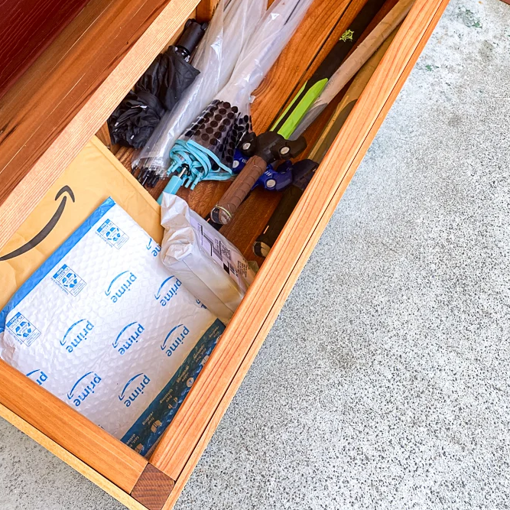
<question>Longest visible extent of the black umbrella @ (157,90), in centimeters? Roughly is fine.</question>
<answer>Looks like 27 centimeters.</answer>
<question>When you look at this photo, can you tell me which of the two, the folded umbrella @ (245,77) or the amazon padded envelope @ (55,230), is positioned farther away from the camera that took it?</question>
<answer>I'd go with the folded umbrella.</answer>
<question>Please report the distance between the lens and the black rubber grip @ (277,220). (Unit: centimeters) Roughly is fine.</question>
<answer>That's 159 centimeters.</answer>
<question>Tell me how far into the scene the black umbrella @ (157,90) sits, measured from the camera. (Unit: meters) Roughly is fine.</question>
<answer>1.67 meters from the camera.</answer>
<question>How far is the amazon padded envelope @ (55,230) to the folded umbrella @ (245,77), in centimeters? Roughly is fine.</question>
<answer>They're about 51 centimeters apart.</answer>
